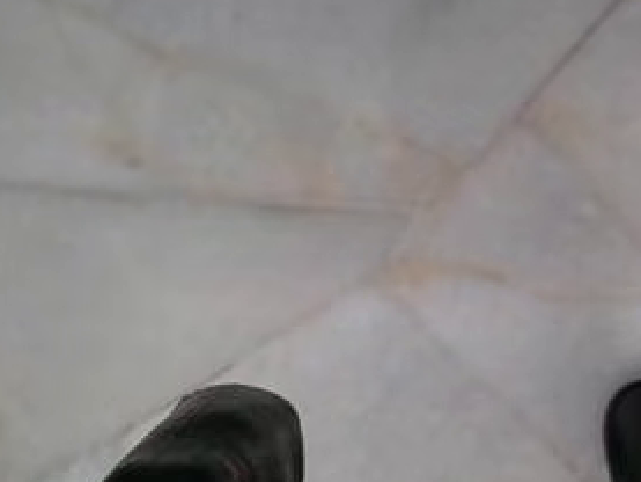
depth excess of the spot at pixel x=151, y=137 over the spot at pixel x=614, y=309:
3.9 inches.
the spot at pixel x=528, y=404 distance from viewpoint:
24.9 inches.
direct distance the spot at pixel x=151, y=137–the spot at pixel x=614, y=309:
14.0 inches.
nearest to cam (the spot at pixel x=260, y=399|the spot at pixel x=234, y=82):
The spot at pixel x=260, y=399.
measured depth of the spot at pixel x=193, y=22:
28.4 inches.
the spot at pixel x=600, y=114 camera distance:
25.2 inches.
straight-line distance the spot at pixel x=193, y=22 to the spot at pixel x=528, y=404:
14.3 inches.
